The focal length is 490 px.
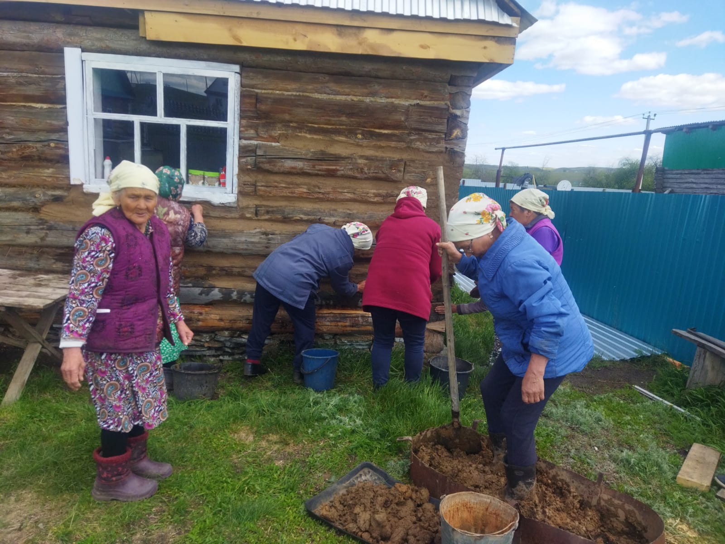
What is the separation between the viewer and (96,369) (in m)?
2.64

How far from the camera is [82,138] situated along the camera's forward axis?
441 cm

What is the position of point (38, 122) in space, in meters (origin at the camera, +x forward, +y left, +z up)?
(4.38, 2.88, 1.33)

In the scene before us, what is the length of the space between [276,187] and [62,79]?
205 centimetres

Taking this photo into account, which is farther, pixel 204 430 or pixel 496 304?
pixel 204 430

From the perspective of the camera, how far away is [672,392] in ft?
15.8

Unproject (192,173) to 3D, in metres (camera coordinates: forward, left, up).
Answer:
(4.70, 1.62, 0.94)

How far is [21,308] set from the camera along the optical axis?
11.7 ft

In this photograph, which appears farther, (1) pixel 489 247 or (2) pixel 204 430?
(2) pixel 204 430

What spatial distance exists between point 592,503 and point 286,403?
2302 mm

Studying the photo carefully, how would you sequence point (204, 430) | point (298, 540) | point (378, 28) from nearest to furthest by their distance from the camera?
1. point (298, 540)
2. point (204, 430)
3. point (378, 28)

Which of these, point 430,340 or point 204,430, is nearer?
point 204,430

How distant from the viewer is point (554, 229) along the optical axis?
436cm

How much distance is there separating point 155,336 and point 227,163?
7.60 feet

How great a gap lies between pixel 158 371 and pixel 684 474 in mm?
3574

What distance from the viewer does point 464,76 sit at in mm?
4793

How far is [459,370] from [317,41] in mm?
3239

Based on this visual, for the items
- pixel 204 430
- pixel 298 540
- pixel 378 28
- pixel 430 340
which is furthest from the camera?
pixel 430 340

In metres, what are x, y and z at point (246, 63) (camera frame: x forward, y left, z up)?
(4.48, 1.05, 1.89)

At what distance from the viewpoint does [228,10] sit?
420cm

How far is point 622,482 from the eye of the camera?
341 centimetres

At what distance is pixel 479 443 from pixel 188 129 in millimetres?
3699

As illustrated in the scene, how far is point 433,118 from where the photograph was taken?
4797mm
